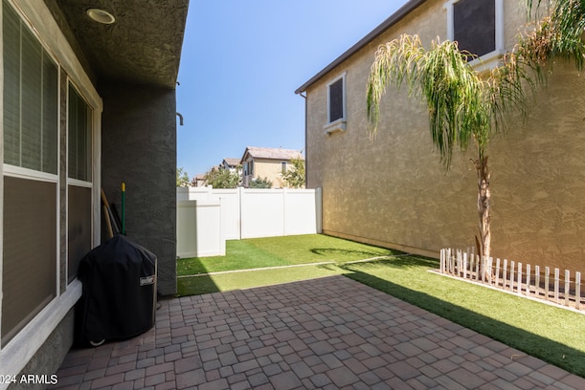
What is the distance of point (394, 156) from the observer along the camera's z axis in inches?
344

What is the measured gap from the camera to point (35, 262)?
240 cm

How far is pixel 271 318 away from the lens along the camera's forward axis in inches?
151

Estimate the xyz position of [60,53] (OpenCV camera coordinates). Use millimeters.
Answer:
(-2195, -1349, 2769)

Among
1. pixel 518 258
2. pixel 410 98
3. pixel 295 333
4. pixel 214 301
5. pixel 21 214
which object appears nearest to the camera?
pixel 21 214

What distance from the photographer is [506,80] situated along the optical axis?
5.26 m

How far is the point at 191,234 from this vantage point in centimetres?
772

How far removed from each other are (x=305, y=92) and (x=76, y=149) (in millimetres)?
11932

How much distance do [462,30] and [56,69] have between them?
25.8ft

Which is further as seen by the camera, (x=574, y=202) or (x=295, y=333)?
(x=574, y=202)

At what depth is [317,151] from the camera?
1329cm

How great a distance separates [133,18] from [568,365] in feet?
17.4

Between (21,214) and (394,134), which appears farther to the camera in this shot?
(394,134)

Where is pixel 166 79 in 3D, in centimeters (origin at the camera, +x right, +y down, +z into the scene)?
(-192, -176, 443)

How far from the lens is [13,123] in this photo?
207 centimetres

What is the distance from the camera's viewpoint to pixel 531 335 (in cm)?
324

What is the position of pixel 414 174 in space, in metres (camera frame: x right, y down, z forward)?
(3.44, -0.58, 8.10)

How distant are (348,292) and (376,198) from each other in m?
5.30

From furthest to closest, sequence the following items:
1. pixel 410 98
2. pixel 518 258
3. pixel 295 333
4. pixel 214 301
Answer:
pixel 410 98 → pixel 518 258 → pixel 214 301 → pixel 295 333

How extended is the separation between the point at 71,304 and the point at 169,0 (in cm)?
307

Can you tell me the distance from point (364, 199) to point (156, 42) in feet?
27.1

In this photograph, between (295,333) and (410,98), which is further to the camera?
(410,98)

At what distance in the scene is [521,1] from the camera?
546 cm
